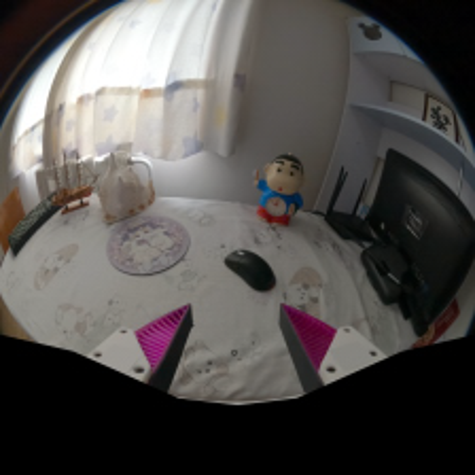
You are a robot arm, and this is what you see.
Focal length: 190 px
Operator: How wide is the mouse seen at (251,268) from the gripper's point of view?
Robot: 60 millimeters
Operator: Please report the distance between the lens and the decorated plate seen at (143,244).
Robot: 419 millimeters
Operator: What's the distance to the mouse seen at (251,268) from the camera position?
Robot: 390 millimeters
